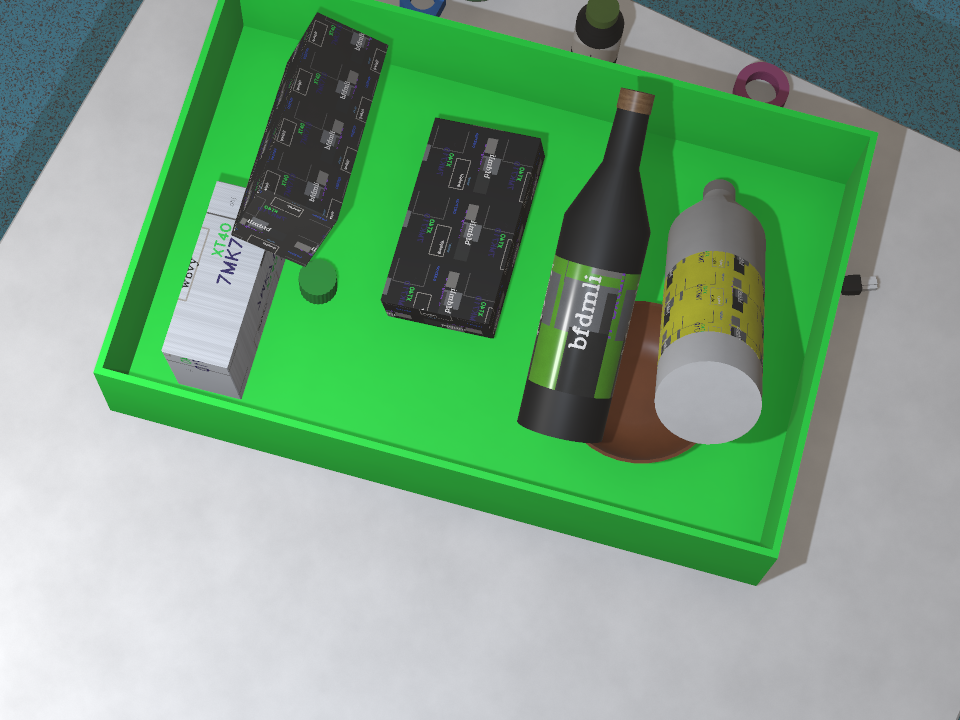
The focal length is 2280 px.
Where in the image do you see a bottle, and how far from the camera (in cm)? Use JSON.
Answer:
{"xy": [592, 289], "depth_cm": 193.2}

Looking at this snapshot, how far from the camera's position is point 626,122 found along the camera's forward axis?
1933 mm

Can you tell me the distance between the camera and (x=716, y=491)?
2052 millimetres

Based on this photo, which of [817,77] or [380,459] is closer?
[380,459]

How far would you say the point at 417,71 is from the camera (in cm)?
215.9

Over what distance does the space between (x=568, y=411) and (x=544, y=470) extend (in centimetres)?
11.8

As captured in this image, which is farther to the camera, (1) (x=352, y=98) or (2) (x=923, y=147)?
(2) (x=923, y=147)

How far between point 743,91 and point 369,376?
0.445 m

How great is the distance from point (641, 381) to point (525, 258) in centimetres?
15.8

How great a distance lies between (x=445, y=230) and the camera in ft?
6.776

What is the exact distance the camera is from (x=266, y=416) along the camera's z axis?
1937 mm

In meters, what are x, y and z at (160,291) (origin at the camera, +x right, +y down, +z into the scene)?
(-0.292, -0.063, 2.088)

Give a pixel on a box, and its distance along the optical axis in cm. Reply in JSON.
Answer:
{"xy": [463, 227], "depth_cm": 206.4}

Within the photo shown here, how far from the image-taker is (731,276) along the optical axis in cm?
194.6

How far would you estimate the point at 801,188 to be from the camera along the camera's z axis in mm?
2138

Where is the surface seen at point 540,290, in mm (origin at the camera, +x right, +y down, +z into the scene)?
(56, -64, 2101)

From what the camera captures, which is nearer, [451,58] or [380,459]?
[380,459]

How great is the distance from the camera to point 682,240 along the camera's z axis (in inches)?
78.99

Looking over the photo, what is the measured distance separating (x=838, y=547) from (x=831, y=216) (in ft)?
1.031
